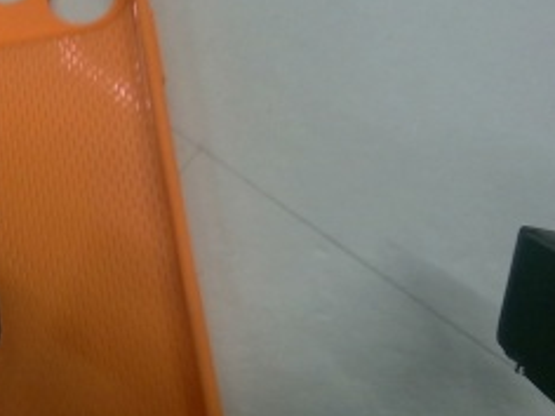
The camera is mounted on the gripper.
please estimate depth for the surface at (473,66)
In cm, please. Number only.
13.1
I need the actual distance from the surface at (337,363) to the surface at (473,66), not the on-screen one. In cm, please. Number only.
7.7
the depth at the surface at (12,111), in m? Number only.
0.113
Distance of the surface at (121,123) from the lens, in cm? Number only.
11.6
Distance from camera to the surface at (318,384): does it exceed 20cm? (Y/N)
N.
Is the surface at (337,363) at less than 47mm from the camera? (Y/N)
N.
